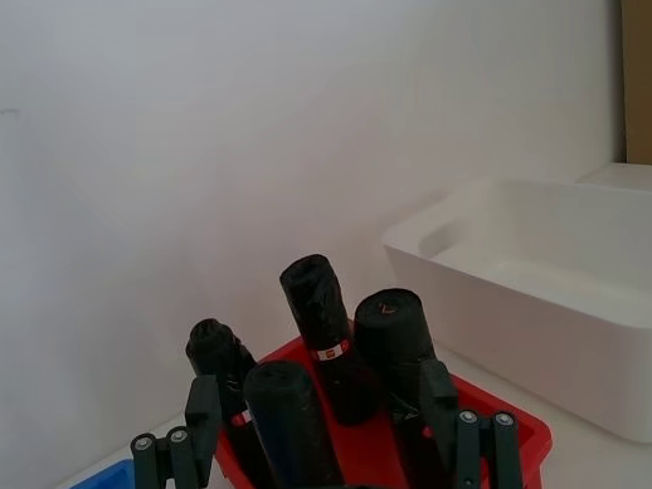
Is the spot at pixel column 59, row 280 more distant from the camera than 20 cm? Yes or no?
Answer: yes
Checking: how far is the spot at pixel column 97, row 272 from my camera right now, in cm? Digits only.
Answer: 47
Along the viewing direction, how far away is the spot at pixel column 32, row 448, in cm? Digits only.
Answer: 46
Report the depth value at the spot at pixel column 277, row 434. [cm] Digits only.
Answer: 28
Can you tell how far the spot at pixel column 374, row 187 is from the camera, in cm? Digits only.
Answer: 62
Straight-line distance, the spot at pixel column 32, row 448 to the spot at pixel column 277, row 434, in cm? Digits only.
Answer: 32
